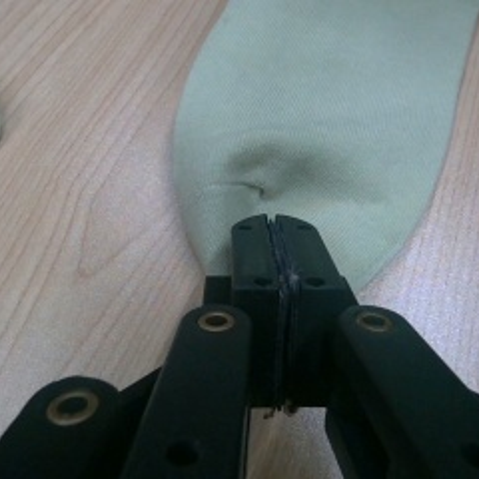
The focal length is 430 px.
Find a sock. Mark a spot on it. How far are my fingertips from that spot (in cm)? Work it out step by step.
Where the fingertips would meet: at (266, 268), depth ≈ 11.4 cm
Sock: at (316, 114), depth ≈ 12.8 cm
Forward = object depth - fingertip depth = 12.8 - 11.4 = 1.4 cm
Right of the fingertips ≈ 1.6 cm
Down from the fingertips ≈ -4.5 cm
Straight-line distance = sqrt(forward^2 + right^2 + down^2) = sqrt(1.4^2 + 1.6^2 + (-4.5)^2) = 5.0 cm
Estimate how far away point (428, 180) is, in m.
0.125
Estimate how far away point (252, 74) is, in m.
0.123
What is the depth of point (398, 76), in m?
0.139
